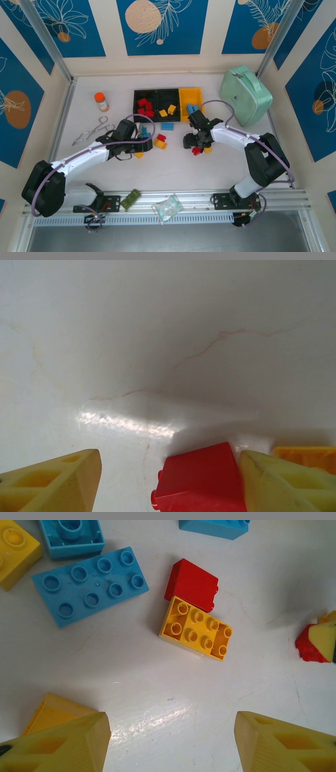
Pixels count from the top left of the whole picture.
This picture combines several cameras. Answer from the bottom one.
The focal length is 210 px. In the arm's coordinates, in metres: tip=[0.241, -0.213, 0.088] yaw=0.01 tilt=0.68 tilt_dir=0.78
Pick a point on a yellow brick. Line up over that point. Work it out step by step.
Yellow brick: pixel (197, 627)
Spot straight below the gripper: (123, 692)
Gap right in the picture ~ 0.053 m
Gap up in the picture ~ 0.049 m
Picture right, in the arm's axes = (cos(yaw), sin(yaw)) = (cos(0.01), sin(0.01)) = (1.000, 0.010)
Picture up, in the arm's axes = (-sin(yaw), cos(yaw)) = (-0.010, 1.000)
Move = gap right * picture right + gap up * picture up = 0.053 * (1.000, 0.010) + 0.049 * (-0.010, 1.000) = (0.053, 0.050) m
Goal = tip + move = (0.241, -0.213) + (0.053, 0.050) = (0.294, -0.163) m
Length of the move = sqrt(0.053**2 + 0.050**2) = 0.073 m
Lined up before moving (within 0.02 m)? 0.073 >= 0.02, so no
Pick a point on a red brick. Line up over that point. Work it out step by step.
Red brick: pixel (191, 585)
Spot straight below the gripper: (123, 692)
Gap right in the picture ~ 0.051 m
Gap up in the picture ~ 0.082 m
Picture right, in the arm's axes = (cos(yaw), sin(yaw)) = (cos(0.01), sin(0.01)) = (1.000, 0.010)
Picture up, in the arm's axes = (-sin(yaw), cos(yaw)) = (-0.010, 1.000)
Move = gap right * picture right + gap up * picture up = 0.051 * (1.000, 0.010) + 0.082 * (-0.010, 1.000) = (0.050, 0.083) m
Goal = tip + move = (0.241, -0.213) + (0.050, 0.083) = (0.291, -0.130) m
Length of the move = sqrt(0.050**2 + 0.083**2) = 0.097 m
Lined up before moving (within 0.02 m)? 0.097 >= 0.02, so no
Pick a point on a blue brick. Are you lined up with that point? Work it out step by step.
Blue brick: pixel (89, 585)
Spot straight below the gripper: (123, 692)
Gap right in the picture ~ -0.027 m
Gap up in the picture ~ 0.072 m
Picture right, in the arm's axes = (cos(yaw), sin(yaw)) = (cos(0.01), sin(0.01)) = (1.000, 0.010)
Picture up, in the arm's axes = (-sin(yaw), cos(yaw)) = (-0.010, 1.000)
Move = gap right * picture right + gap up * picture up = -0.027 * (1.000, 0.010) + 0.072 * (-0.010, 1.000) = (-0.028, 0.072) m
Goal = tip + move = (0.241, -0.213) + (-0.028, 0.072) = (0.213, -0.141) m
Length of the move = sqrt((-0.028)**2 + 0.072**2) = 0.077 m
Lined up (within 0.02 m)? 0.077 >= 0.02, so no
